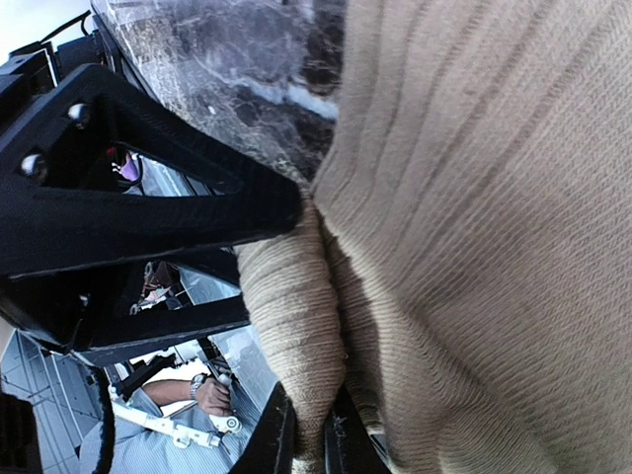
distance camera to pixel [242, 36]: 8.5 centimetres.
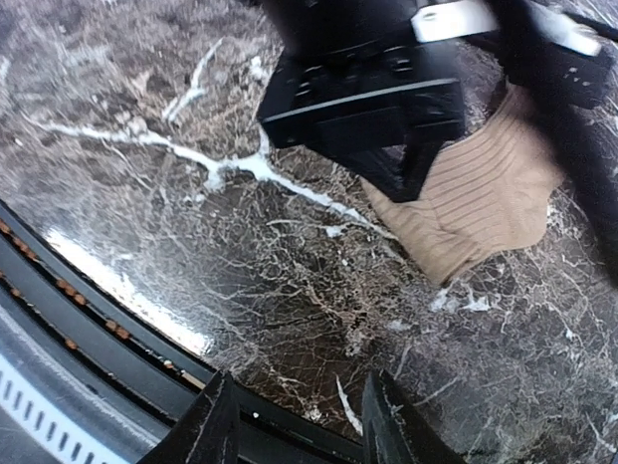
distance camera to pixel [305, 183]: 19.6 centimetres.
